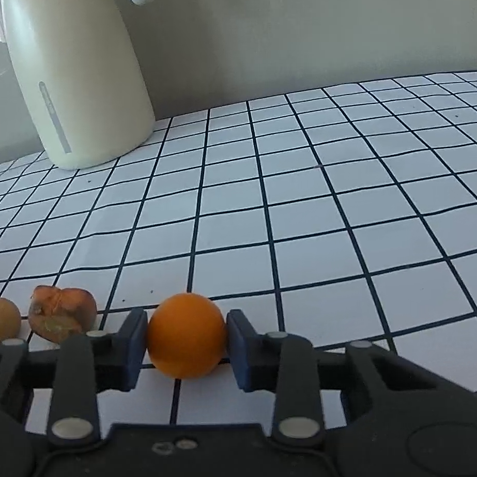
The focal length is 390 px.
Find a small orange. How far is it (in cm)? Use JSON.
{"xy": [186, 329], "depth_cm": 13.2}
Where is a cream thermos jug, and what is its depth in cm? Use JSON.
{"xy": [71, 50], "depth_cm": 33.6}
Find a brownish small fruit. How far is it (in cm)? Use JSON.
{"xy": [60, 313], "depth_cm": 17.9}
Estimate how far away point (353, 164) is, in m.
0.272
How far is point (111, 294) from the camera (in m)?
0.224
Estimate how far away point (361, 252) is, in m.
0.197
